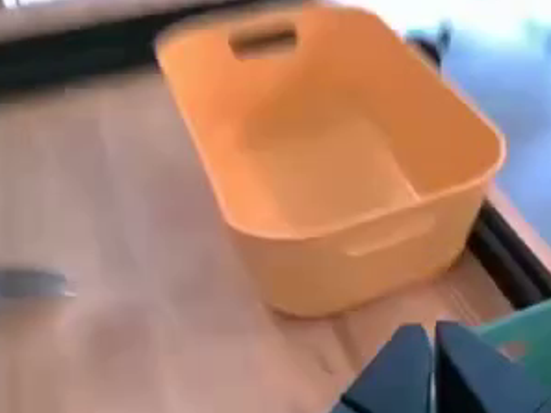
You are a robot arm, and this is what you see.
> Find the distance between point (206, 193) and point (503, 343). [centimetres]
24.0 centimetres.
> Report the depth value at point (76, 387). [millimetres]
310 millimetres.
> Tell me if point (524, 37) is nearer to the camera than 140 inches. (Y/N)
Y.
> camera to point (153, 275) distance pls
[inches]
14.2 inches.
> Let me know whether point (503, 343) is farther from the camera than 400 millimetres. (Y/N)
N.
